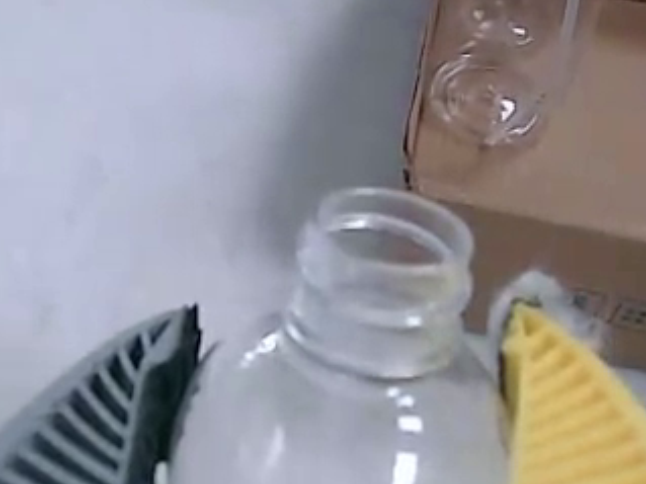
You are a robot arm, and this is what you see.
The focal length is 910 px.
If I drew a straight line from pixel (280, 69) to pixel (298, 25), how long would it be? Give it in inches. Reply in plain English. About 0.9 inches.
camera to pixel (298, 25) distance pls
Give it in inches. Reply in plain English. It's roughly 12.0 inches from the lens.
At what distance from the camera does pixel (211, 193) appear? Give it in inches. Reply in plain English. That's 10.3 inches.
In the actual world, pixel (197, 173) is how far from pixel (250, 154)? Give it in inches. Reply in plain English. About 0.7 inches.
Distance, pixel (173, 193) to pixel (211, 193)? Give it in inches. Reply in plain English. Around 0.4 inches.
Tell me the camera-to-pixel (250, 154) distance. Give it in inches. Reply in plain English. About 10.7 inches from the camera.
